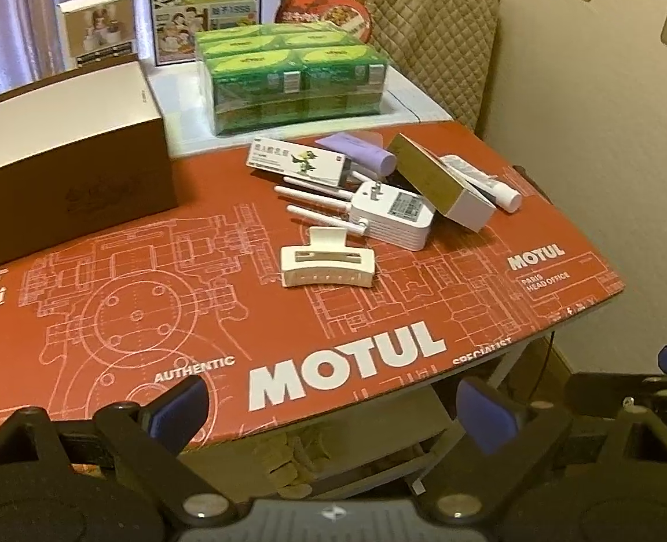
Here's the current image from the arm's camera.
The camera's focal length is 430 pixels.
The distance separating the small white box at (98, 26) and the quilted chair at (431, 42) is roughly 78 cm.
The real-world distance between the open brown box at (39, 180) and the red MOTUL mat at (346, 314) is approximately 34 cm.
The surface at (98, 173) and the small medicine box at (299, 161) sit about 23 cm from each other.
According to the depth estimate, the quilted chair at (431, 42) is 98 cm from the camera.
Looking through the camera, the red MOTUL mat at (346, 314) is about 39 cm away.
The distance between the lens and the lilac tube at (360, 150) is 49 cm.
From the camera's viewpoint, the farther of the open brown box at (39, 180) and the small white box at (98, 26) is the small white box.
